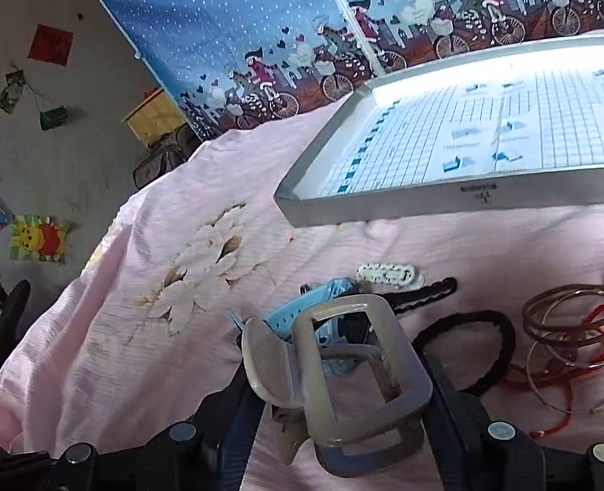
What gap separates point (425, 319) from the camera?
182 millimetres

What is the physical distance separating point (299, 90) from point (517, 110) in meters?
0.920

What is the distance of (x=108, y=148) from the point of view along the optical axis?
2.216 m

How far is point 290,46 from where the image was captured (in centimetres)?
99.4

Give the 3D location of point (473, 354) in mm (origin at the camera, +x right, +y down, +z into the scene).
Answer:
(77, 49, 148)

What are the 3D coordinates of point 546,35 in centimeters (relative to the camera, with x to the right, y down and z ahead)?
(63.7, -59.0, 70.7)

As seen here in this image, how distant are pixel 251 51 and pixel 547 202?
42.77 inches

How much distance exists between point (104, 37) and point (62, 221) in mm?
1460

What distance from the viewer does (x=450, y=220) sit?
22.9 cm

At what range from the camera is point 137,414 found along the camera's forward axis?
224 millimetres

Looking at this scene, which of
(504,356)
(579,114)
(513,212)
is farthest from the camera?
(579,114)

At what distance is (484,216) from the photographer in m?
0.212

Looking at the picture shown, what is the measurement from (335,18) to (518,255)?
0.963 meters

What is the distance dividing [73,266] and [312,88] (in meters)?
1.737

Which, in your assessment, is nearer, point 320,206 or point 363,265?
point 363,265

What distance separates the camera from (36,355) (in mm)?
329

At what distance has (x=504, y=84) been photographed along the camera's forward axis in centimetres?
31.9

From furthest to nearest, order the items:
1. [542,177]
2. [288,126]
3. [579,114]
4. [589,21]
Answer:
1. [589,21]
2. [288,126]
3. [579,114]
4. [542,177]

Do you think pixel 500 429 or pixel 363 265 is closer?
pixel 500 429

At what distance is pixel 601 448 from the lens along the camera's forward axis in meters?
0.052

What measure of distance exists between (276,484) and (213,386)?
9.6 centimetres

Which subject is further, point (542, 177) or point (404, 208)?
point (404, 208)

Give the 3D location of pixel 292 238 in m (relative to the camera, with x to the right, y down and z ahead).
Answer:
(-0.008, -0.006, 0.319)
